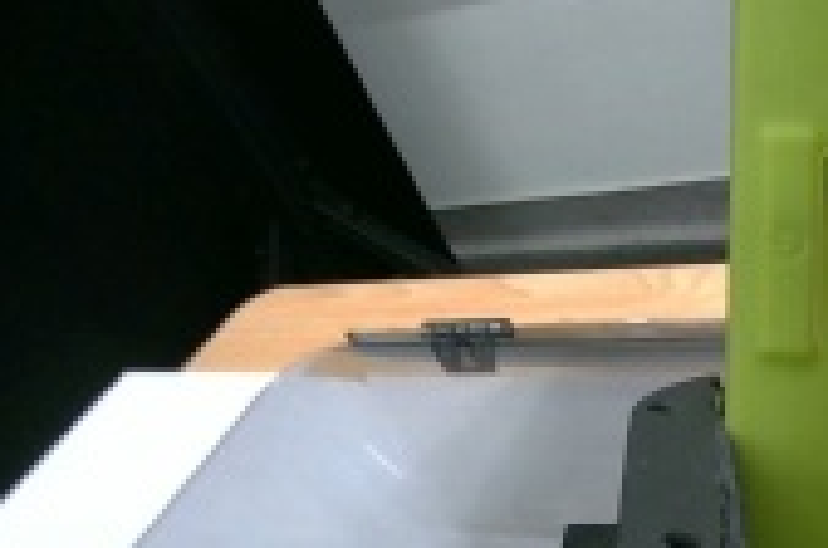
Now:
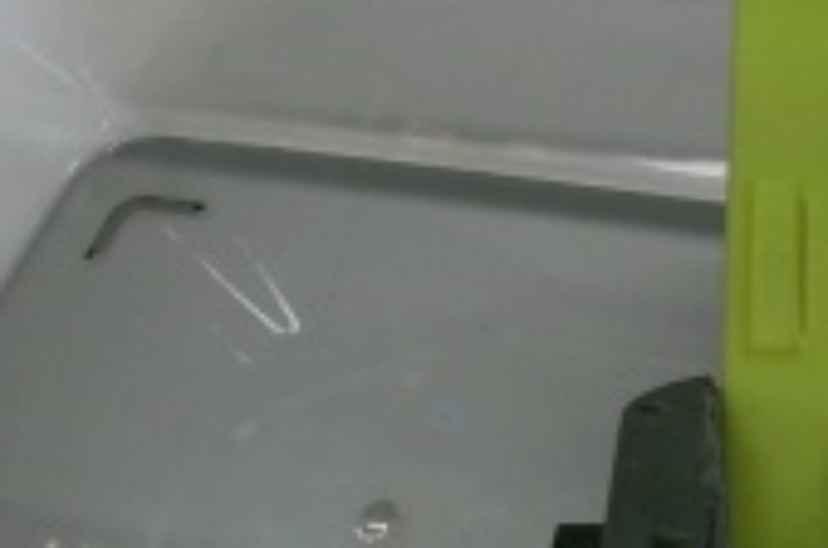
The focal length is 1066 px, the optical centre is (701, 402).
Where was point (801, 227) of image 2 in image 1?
moved
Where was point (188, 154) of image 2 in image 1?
out of view
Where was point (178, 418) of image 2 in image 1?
out of view
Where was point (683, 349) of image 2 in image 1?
out of view
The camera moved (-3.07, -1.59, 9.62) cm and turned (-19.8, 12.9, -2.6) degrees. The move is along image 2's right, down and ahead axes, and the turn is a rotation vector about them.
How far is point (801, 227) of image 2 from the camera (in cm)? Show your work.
Match in image 1: it moved, so can't triangulate
Depth by eye ≈ 9.6 cm
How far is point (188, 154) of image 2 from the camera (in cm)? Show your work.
Match in image 1: out of view, so can't triangulate
Depth by eye ≈ 25.1 cm
